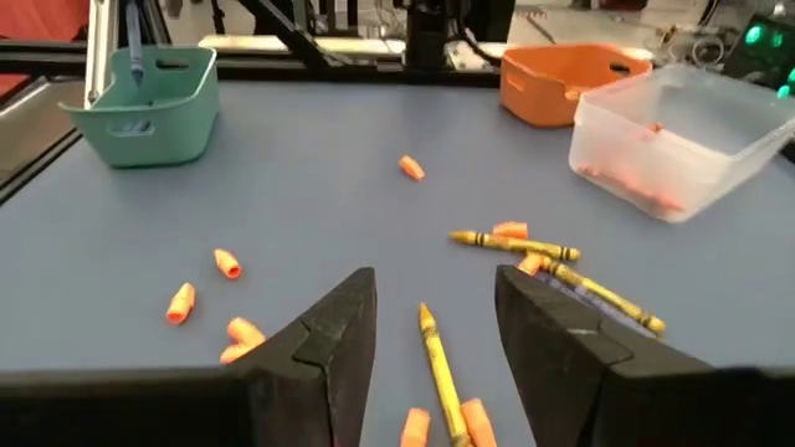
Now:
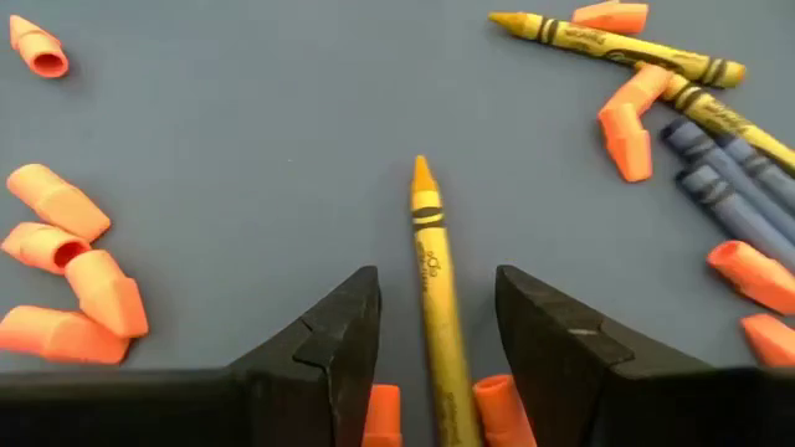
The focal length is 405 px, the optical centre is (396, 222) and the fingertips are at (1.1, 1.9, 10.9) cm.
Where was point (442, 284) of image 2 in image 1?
[441, 363]
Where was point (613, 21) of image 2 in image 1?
[511, 232]
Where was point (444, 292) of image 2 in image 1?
[442, 368]
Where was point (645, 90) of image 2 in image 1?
[531, 264]
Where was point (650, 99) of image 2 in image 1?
[535, 269]
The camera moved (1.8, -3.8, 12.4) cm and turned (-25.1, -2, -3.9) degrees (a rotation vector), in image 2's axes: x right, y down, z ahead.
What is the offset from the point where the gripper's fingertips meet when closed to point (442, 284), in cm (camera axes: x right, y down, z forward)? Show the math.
In image 1: (441, 363)
Lens distortion: small
Corrected for the turn = (441, 363) rotated by (25.1, 2, 3.9) degrees = (450, 183)
Parallax in y = 183 - 284 = -101 px
Pixels from centre = 183 - 222 = -39 px
Depth = (focal length · move down - pixels from centre · move ahead) / parallax = (405 · (-3.8) - (-39) · 12.4) / (-101) = (-1539 - (-483.6)) / (-101) = -1055.4 / (-101) = 10.4 cm
Right of the camera = (x - centre x) · depth / focal length = (442 - 396) · 10.4 / 405 = 1.2 cm
Down from the camera = (y - centre y) · depth / focal length = (284 - 222) · 10.4 / 405 = 1.6 cm
From the fingertips = (right, down, depth) - fingertips = (1.2, 1.6, 10.4) - (1.1, 1.9, 10.9) = (0.1, -0.3, -0.5) cm
Would the fingertips close on that exact spot? yes
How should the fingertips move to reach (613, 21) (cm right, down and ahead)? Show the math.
In image 1: (511, 232)
Lens distortion: small
Corrected for the turn = (511, 232) rotated by (25.1, 2, 3.9) degrees = (543, 53)
Parallax in x = 543 - 613 = -70 px
Pixels from centre = 543 - 396 = 147 px
Depth = (focal length · move right - pixels from centre · move ahead) / parallax = (405 · 1.8 - 147 · 12.4) / (-70) = (729 - 1822.8) / (-70) = -1093.8 / (-70) = 15.6 cm
Right of the camera = (x - centre x) · depth / focal length = (613 - 396) · 15.6 / 405 = 8.4 cm
Down from the camera = (y - centre y) · depth / focal length = (21 - 222) · 15.6 / 405 = -7.7 cm
From the fingertips = (right, down, depth) - fingertips = (8.4, -7.7, 15.6) - (1.1, 1.9, 10.9) = (7.3, -9.6, 4.7) cm
Would the fingertips close on that exact spot? no
